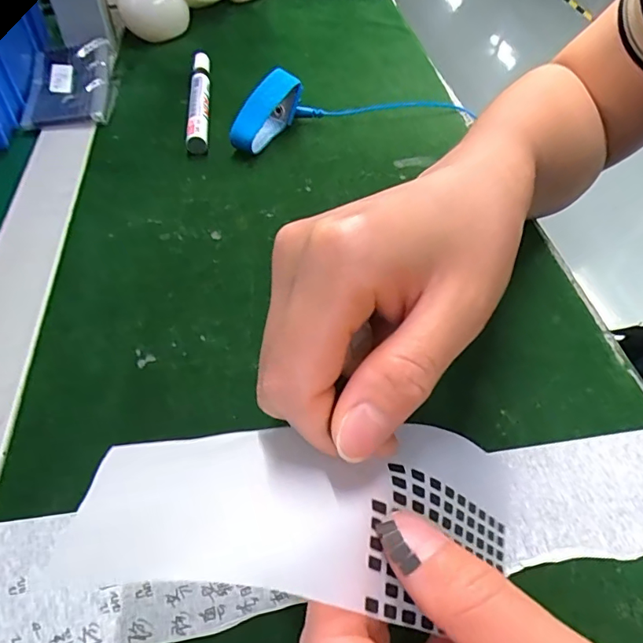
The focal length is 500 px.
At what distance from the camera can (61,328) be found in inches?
10.18

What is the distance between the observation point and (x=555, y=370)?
247 millimetres

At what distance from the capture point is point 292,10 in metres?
0.56

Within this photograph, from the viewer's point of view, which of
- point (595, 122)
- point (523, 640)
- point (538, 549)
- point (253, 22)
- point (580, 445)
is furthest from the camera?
point (253, 22)

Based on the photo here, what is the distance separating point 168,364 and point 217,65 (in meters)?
0.33

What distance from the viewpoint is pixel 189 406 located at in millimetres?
233

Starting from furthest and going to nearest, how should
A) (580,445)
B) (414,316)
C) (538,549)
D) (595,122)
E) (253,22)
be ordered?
(253,22) → (595,122) → (580,445) → (538,549) → (414,316)

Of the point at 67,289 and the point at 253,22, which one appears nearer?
the point at 67,289

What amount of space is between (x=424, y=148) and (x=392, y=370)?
28.7 cm

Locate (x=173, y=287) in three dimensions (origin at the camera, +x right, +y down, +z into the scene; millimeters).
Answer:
(-83, -19, 276)

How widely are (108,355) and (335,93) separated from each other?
30.7 cm

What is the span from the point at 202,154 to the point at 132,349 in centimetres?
17.4

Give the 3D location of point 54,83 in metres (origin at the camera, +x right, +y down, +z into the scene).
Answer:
(-0.216, -0.192, 0.401)

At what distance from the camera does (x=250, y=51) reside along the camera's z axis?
500mm

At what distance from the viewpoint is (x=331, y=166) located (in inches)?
14.21

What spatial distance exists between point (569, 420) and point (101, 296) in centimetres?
24.7

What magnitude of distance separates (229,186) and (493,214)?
217 mm

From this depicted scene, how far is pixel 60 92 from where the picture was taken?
394 mm

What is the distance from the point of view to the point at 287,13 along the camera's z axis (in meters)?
0.55

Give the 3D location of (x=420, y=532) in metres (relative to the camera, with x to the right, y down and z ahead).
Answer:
(0.027, 0.058, 0.135)

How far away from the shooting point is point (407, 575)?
0.419 ft

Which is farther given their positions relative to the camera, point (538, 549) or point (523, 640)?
point (538, 549)

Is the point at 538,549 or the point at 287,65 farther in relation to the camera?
the point at 287,65
